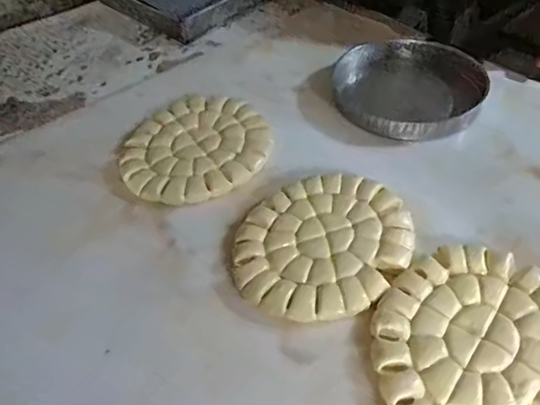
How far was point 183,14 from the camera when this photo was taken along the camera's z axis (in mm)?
1148

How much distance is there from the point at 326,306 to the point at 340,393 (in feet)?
0.369

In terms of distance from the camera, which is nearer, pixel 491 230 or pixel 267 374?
pixel 267 374

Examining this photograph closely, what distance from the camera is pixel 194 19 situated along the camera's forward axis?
1.155 m

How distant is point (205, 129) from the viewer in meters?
0.888

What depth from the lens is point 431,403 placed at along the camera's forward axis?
512 millimetres

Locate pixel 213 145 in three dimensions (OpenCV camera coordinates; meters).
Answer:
(-0.105, -0.106, 0.851)

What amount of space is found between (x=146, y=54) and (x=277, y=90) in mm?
351

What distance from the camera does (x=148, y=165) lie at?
2.700 ft

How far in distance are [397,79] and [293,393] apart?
0.745 metres

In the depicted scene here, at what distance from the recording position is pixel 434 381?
526 mm

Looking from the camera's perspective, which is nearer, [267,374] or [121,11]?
[267,374]

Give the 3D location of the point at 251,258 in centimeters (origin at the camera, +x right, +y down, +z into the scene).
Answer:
(-2.7, 8.3, 67.8)

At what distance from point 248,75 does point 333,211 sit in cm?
47.5

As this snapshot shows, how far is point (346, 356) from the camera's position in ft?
1.865

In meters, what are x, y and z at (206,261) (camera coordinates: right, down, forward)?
(-0.096, 0.091, 0.700)

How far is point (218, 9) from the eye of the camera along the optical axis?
1186 mm

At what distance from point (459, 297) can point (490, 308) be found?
0.040 m

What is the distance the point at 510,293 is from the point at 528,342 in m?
0.068

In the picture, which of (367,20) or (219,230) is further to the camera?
(367,20)

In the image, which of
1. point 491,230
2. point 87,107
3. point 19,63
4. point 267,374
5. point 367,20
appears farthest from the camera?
point 367,20

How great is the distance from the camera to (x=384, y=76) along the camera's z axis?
3.336 feet

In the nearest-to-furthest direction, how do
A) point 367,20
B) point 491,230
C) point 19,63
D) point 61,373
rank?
point 61,373 → point 491,230 → point 19,63 → point 367,20
